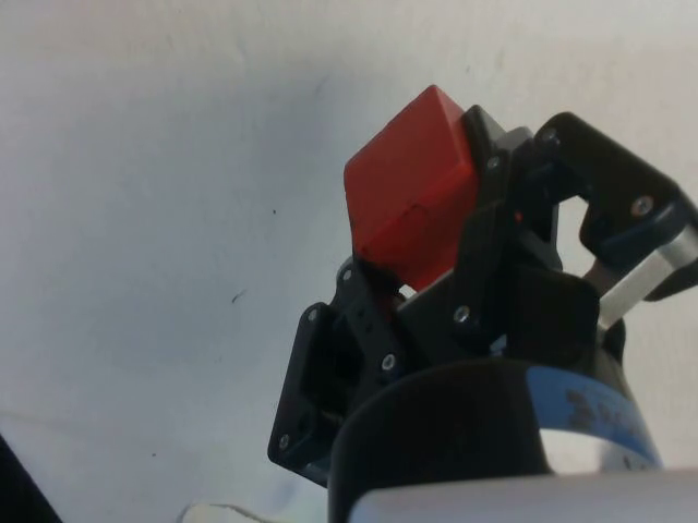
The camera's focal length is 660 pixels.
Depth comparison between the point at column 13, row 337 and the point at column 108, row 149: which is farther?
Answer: point at column 13, row 337
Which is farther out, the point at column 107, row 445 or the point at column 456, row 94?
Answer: point at column 107, row 445
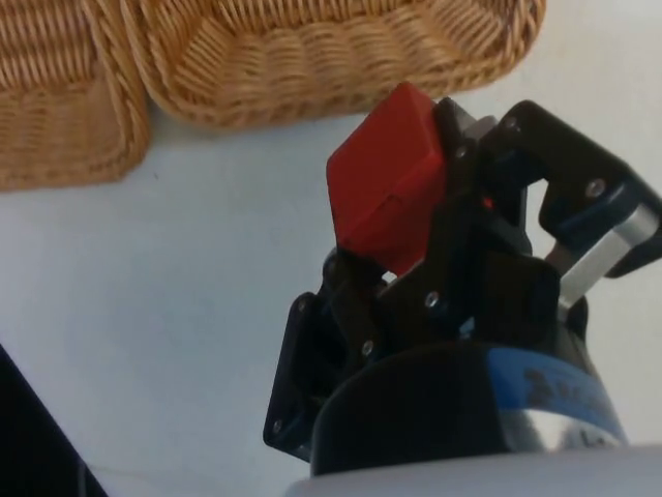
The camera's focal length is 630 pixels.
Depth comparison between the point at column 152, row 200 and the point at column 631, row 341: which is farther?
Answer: point at column 631, row 341
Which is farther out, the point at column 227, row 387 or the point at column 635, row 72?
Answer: point at column 227, row 387
